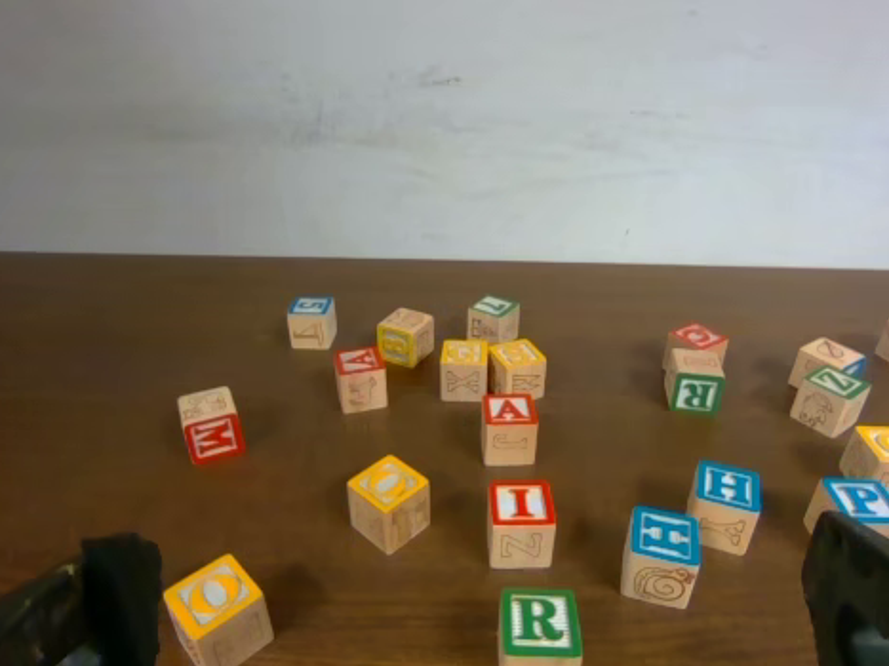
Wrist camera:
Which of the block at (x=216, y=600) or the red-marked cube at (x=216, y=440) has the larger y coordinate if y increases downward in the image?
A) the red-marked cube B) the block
B
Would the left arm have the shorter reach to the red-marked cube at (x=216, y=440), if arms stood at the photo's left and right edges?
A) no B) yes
B
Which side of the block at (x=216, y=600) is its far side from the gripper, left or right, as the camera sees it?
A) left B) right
A
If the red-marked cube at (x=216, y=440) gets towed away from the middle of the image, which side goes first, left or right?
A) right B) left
B
